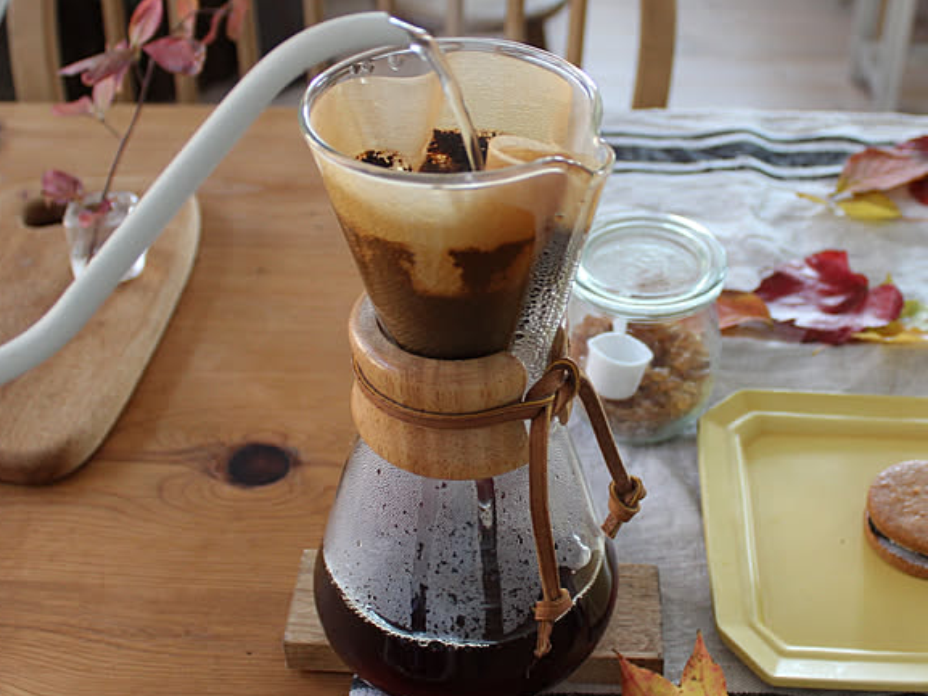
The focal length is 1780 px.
[INFO] lens-to-point (185, 367) distance: 77 cm
[INFO] the jar glass lid seen at (650, 266) range from camera: 71 cm
[INFO] distance from camera to the wooden coaster seen at (597, 669): 61 cm
[INFO] foreground pick, the chemex coffee maker seen at (462, 372) vs the glass jar with lid seen at (653, 314): the chemex coffee maker
[INFO] point (44, 211) range from camera: 87 cm
[INFO] point (838, 383) range from camera: 75 cm
[INFO] point (668, 526) distance from lens: 67 cm
